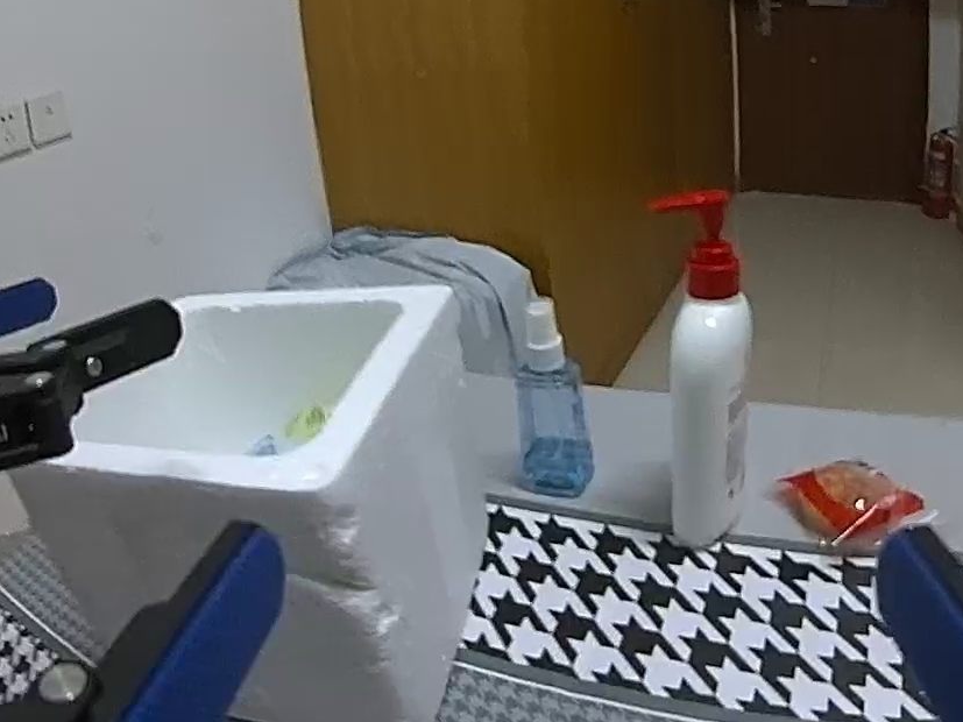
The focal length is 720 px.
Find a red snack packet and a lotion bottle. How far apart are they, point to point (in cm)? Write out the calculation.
Red snack packet: at (851, 505), depth ~ 38.3 cm
Lotion bottle: at (708, 363), depth ~ 35.3 cm
Offset across the image ~ 12.7 cm
Depth offset = 38.3 - 35.3 = 3.0 cm
Distance = sqrt(offset across the image**2 + depth offset**2) = sqrt(12.7**2 + 3.0**2) = 13.0 cm
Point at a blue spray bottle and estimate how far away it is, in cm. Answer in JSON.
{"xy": [553, 432], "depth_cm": 44.2}
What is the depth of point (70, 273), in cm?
103.0
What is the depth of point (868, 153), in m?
3.53
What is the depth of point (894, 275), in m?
2.67
